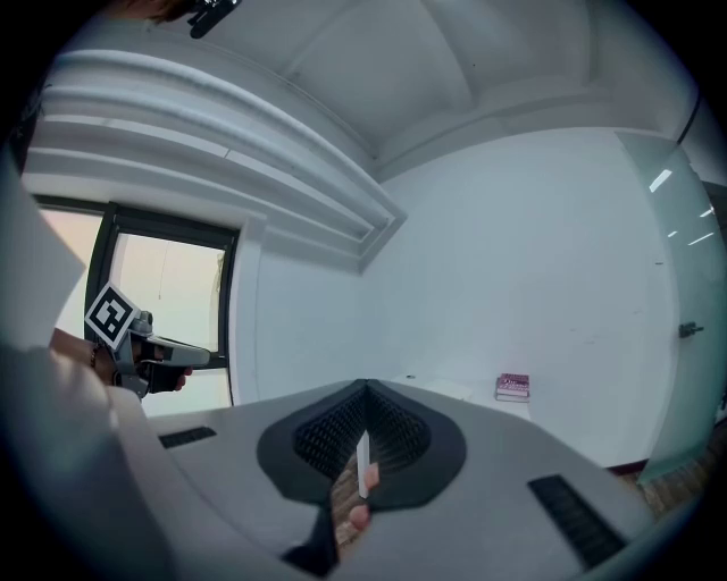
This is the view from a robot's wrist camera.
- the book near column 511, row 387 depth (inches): 24.6
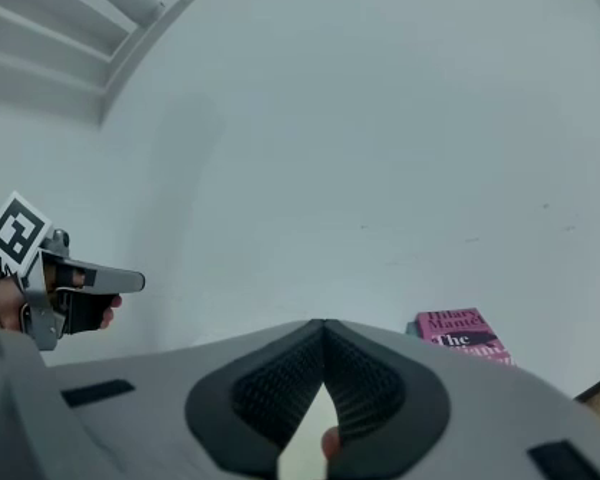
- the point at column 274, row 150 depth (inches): 21.6
